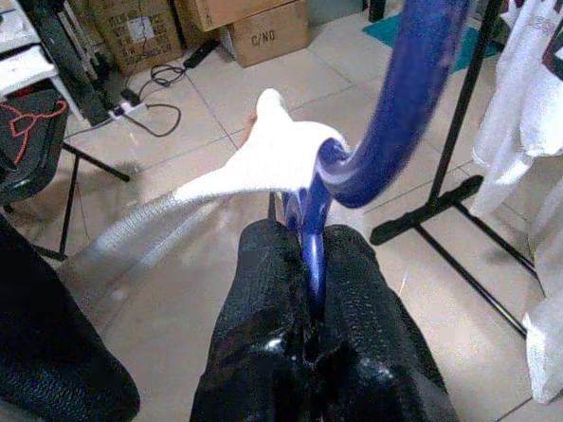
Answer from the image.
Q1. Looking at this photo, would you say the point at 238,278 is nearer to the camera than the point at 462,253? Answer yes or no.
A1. yes

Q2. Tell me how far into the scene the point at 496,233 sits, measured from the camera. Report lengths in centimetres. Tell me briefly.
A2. It's 94.6 cm away.

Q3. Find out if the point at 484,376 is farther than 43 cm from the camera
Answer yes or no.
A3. yes

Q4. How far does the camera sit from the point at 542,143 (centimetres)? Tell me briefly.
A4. That's 48.0 cm.

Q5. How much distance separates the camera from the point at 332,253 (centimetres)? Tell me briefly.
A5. 7.6 cm or so.

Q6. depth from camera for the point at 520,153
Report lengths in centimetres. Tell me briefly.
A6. Its depth is about 58.5 cm.

